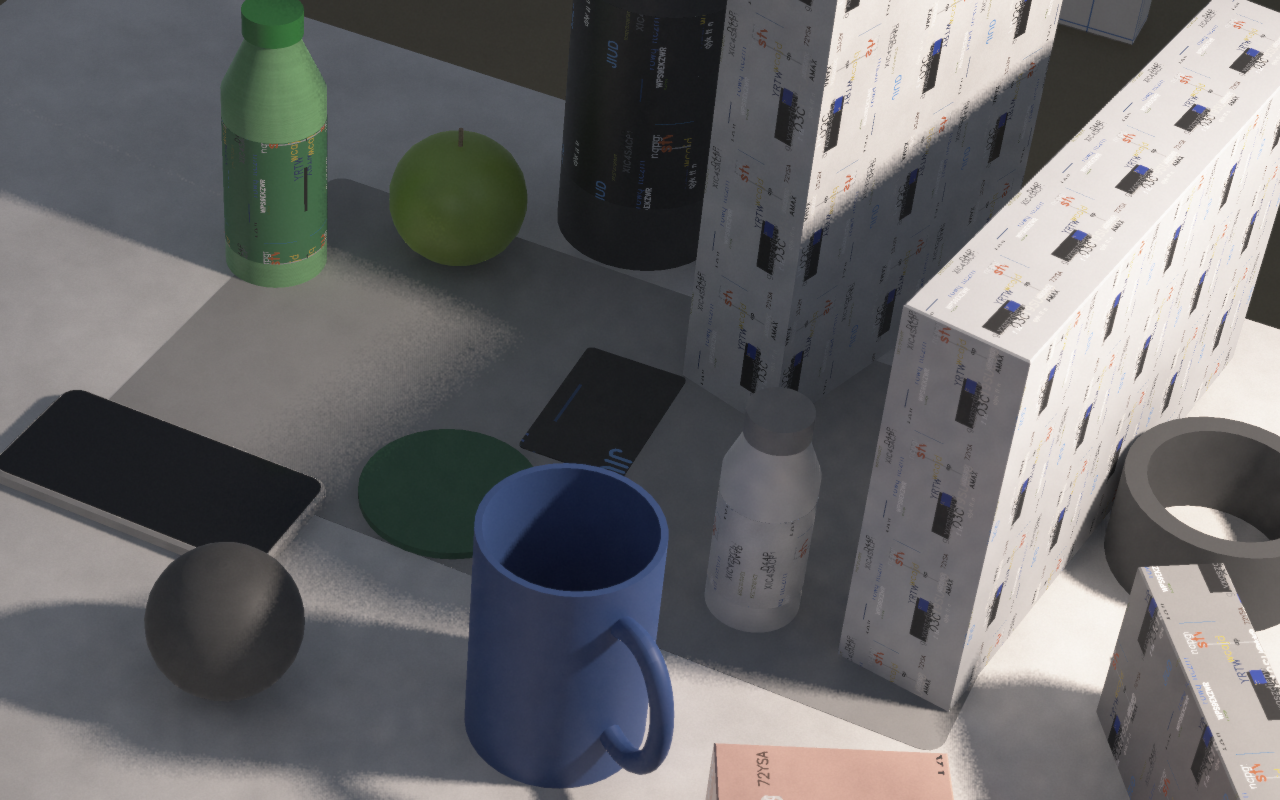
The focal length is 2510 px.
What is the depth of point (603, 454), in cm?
120.4
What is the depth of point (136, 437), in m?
1.175
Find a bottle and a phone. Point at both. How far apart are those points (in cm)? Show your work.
Bottle: at (765, 514), depth ≈ 107.6 cm
Phone: at (156, 478), depth ≈ 115.5 cm
Gap across the image ≈ 27.7 cm
Depth gap = 115.5 - 107.6 = 7.9 cm
Distance = √(gap across the image² + depth gap²) = √(27.7² + 7.9²) = 28.8 cm
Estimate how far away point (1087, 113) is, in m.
2.832
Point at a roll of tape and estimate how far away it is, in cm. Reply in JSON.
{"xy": [1206, 479], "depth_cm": 120.0}
